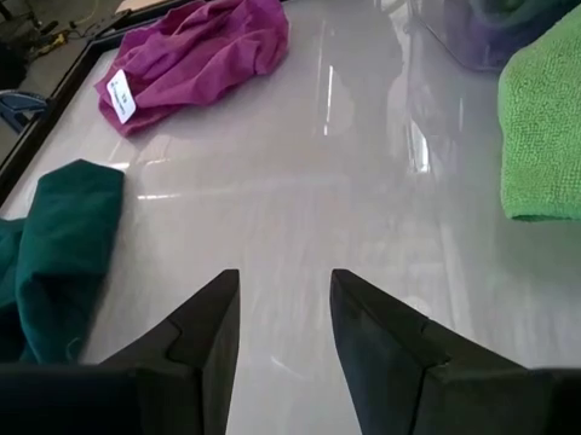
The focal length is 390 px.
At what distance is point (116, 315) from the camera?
0.270 metres

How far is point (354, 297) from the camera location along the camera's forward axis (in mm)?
88

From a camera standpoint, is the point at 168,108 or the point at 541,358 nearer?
the point at 541,358

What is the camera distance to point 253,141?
0.341 m

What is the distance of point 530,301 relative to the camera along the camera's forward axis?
0.677 feet

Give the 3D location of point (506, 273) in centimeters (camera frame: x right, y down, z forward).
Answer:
(11.4, 3.0, 21.8)

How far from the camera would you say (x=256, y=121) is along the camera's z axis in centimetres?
35.7

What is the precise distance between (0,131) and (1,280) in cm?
299.9

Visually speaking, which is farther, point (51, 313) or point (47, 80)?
point (47, 80)

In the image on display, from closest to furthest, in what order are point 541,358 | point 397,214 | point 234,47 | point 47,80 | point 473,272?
1. point 541,358
2. point 473,272
3. point 397,214
4. point 234,47
5. point 47,80

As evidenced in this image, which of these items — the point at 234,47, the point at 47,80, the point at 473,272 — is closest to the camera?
the point at 473,272

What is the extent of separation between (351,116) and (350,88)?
0.120ft

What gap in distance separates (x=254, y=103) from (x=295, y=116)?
0.053m

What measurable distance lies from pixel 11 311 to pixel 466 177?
0.309 metres

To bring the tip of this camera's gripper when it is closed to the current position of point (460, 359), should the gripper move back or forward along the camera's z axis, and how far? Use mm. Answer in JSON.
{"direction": "back", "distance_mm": 47}

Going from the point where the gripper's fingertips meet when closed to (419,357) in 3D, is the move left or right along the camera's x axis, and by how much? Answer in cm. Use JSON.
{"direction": "right", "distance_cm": 2.0}

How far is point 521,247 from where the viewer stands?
224mm

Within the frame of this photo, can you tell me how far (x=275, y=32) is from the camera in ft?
1.305

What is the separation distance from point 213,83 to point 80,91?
0.831ft

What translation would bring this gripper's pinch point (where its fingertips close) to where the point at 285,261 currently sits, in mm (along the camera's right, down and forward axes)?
(-4, 9, 150)

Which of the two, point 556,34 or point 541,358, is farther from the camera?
point 556,34

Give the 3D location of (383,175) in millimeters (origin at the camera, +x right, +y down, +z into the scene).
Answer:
(63, -29, 280)

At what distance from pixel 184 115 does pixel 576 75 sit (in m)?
0.318

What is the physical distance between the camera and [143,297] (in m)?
0.273

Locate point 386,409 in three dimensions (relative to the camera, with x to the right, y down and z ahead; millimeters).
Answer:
(18, 36, 75)

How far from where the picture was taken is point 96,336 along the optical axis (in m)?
0.264

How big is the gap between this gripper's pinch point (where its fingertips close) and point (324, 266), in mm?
142
